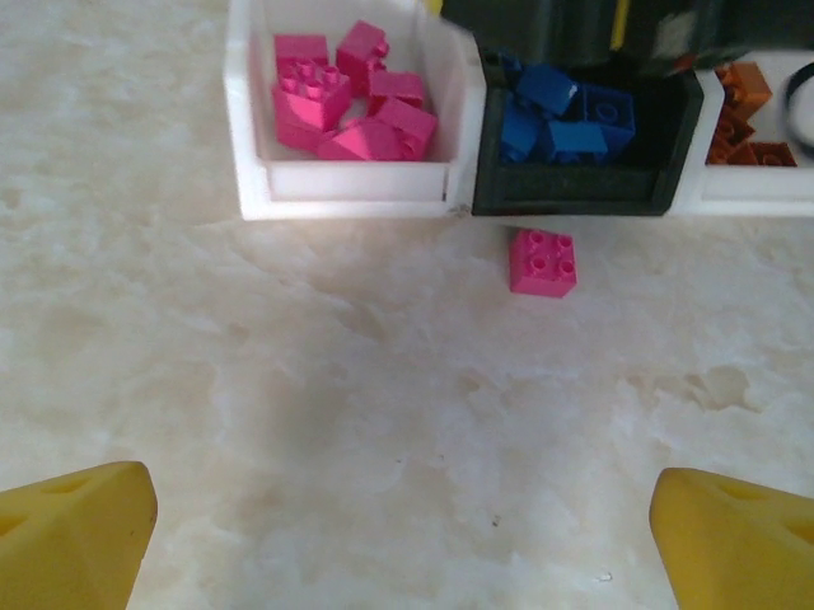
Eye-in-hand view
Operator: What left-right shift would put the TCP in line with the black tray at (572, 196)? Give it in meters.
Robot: Estimate: 0.094 meters to the right.
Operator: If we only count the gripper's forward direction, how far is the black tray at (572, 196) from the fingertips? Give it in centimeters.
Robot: Roughly 20.7 centimeters.
